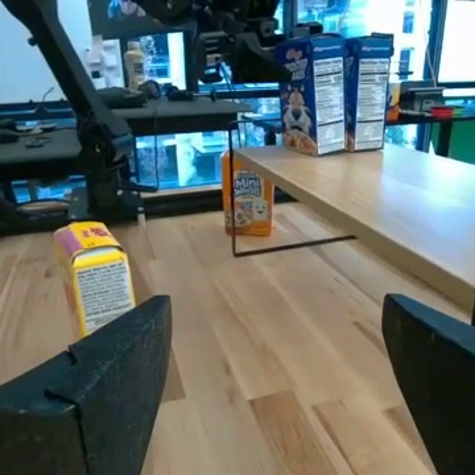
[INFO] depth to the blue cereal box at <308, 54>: 44.9 cm
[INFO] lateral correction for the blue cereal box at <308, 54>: right
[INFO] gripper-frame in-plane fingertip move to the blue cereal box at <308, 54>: right: 5.8 cm; up: 7.8 cm
